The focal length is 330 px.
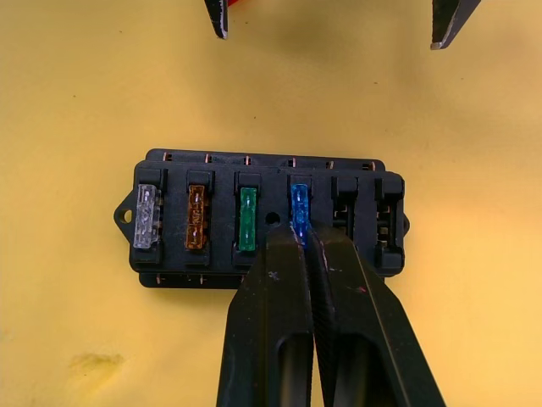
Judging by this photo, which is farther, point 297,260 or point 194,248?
point 194,248

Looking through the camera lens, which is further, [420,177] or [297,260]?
[420,177]

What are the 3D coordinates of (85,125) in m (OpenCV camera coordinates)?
(-0.074, -0.030, 0.131)

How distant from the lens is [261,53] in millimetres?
139

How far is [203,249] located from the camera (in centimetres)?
10.9

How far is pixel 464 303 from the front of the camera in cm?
14.0

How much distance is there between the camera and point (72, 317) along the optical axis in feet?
0.410

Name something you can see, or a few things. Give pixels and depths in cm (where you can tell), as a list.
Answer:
- clear grey fuse [148,217]
- brown fuse [196,217]: 10.8 cm
- green fuse [247,219]: 10.8 cm
- blue fuse [298,211]: 10.7 cm

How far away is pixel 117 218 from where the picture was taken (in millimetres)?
121

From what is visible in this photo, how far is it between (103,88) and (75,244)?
0.063m

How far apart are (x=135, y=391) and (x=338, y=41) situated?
164 millimetres

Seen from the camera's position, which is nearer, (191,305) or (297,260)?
(297,260)

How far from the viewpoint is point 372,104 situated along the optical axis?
0.143m

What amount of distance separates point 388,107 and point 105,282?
0.137 metres

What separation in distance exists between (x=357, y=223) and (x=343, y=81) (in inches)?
2.57

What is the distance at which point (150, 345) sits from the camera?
4.99 inches

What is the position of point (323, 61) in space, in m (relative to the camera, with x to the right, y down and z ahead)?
(0.022, -0.060, 0.142)

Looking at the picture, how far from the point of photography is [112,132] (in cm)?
13.1
